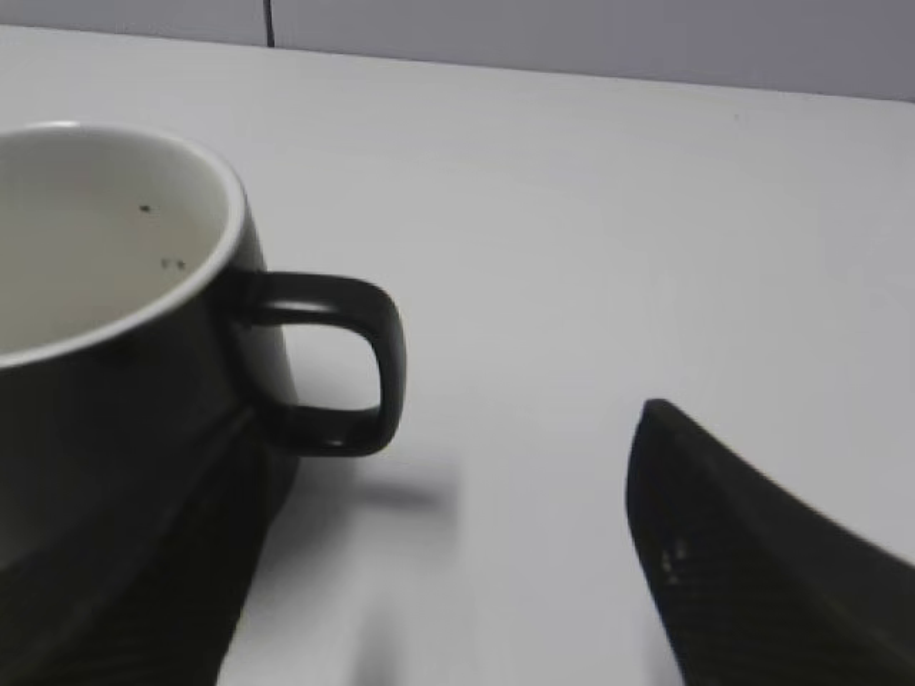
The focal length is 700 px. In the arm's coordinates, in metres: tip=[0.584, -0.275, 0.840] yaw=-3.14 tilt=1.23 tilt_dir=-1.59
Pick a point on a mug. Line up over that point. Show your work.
Mug: at (145, 310)
Spot straight below the gripper: (436, 624)
Offset right in the picture ≈ -0.052 m
Offset up in the picture ≈ 0.018 m
Picture right, in the arm's axes = (cos(yaw), sin(yaw)) = (cos(-3.14), sin(-3.14)) = (-1.000, -0.002)
Picture up, in the arm's axes = (-sin(yaw), cos(yaw)) = (0.002, -1.000)
Move = offset right · picture right + offset up · picture up = -0.052 · (-1.000, -0.002) + 0.018 · (0.002, -1.000) = (0.052, -0.018) m
Goal = tip + move = (0.584, -0.275) + (0.052, -0.018) = (0.636, -0.293) m
Distance to move = √(0.052² + (-0.018)²) = 0.055 m
Lined up before moving (within 0.02 m)? 0.055 ≥ 0.02, so no
